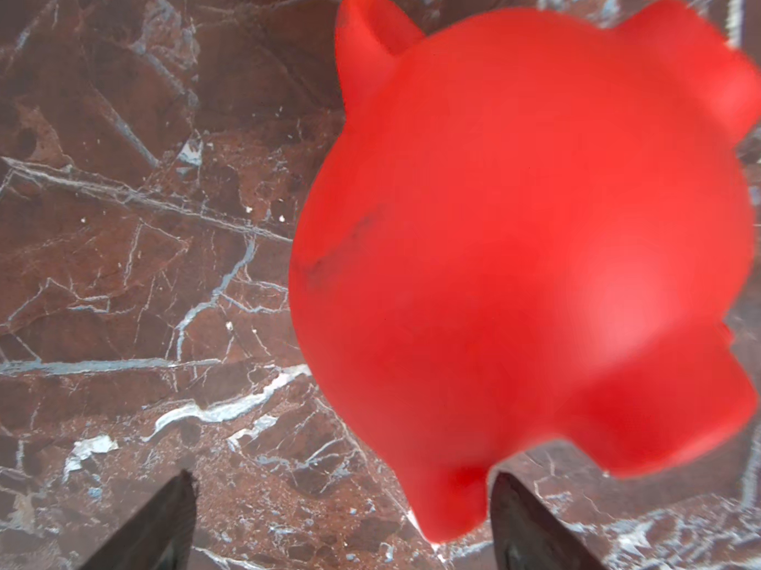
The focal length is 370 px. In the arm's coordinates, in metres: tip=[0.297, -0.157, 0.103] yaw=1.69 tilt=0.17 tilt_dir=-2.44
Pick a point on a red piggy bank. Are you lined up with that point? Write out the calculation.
Red piggy bank: at (502, 352)
Spot straight below the gripper: (357, 328)
Offset right in the picture ~ 0.032 m
Offset up in the picture ~ 0.043 m (measured parallel to the ground, though from here the point appears below the landing spot)
Picture right, in the arm's axes = (cos(yaw), sin(yaw)) = (cos(1.69), sin(1.69)) = (-0.119, 0.993)
Picture up, in the arm's axes = (-sin(yaw), cos(yaw)) = (-0.993, -0.119)
Move = offset right * picture right + offset up * picture up = 0.032 * (-0.119, 0.993) + 0.043 * (-0.993, -0.119) = (-0.047, 0.027) m
Target = tip + move = (0.297, -0.157) + (-0.047, 0.027) = (0.250, -0.130) m
Distance to move = sqrt((-0.047)**2 + 0.027**2) = 0.054 m
Lined up (within 0.02 m)? 0.054 >= 0.02, so no
